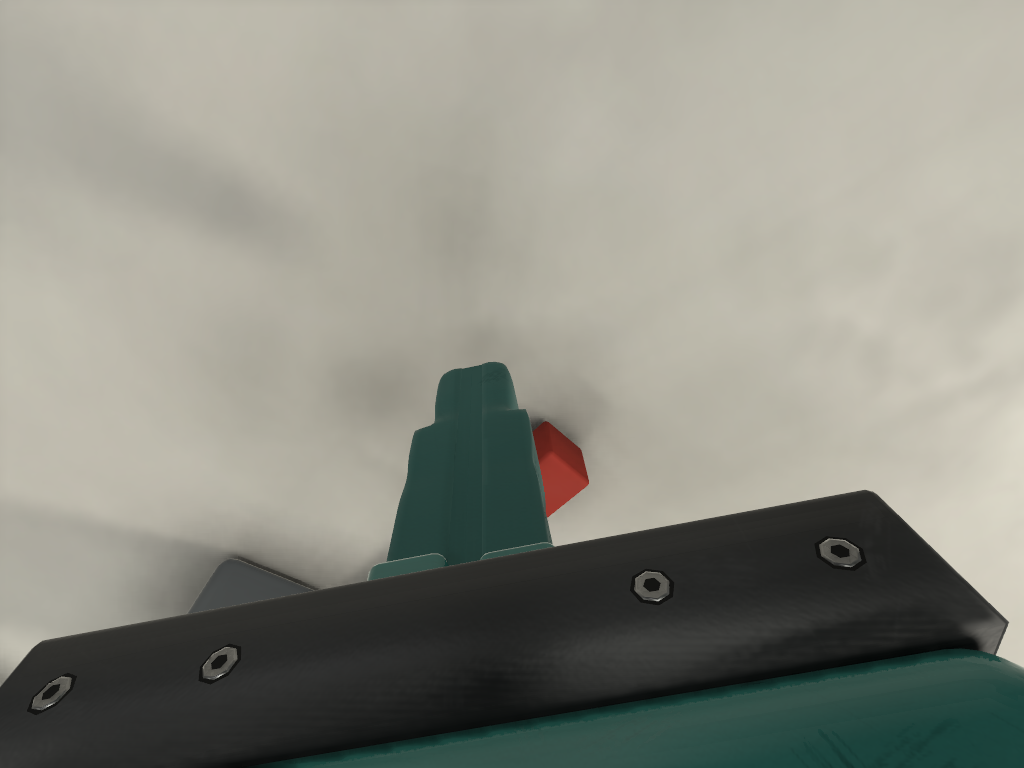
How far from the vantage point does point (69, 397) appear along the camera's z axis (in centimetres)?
23.8

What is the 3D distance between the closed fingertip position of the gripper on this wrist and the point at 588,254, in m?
0.092

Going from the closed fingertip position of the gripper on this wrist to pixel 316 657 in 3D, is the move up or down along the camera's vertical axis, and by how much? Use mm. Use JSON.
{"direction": "down", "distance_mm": 28}

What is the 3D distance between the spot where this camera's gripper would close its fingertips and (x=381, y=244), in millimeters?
93

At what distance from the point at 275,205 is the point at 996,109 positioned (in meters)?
0.276

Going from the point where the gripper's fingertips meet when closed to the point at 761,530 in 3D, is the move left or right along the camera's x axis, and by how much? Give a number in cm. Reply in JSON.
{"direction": "right", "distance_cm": 3.9}

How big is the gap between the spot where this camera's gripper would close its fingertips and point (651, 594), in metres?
0.102

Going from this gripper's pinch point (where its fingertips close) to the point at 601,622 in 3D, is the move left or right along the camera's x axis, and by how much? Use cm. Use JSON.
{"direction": "right", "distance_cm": 1.9}

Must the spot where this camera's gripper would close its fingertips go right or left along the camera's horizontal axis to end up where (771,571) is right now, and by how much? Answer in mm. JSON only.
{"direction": "right", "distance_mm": 38}

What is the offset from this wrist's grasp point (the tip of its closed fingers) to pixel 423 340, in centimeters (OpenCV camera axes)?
(-3.0, -2.3, 7.6)

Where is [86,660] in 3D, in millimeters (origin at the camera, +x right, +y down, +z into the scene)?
(-53, 34, 64)

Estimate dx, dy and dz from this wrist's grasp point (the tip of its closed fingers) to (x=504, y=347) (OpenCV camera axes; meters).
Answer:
(0.006, -0.020, 0.078)

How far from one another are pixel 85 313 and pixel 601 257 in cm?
22.2

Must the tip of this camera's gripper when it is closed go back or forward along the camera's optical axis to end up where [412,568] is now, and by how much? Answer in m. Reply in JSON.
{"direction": "back", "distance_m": 0.074}

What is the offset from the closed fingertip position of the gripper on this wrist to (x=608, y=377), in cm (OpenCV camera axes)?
(5.4, -0.6, 8.6)

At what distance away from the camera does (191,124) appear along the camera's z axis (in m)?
0.188

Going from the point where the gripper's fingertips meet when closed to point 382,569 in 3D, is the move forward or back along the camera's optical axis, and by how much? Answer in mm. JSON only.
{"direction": "back", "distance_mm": 73}

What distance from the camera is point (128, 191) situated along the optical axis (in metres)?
0.198

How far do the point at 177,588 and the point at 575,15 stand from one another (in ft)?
1.134

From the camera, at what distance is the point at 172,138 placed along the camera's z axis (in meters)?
0.190
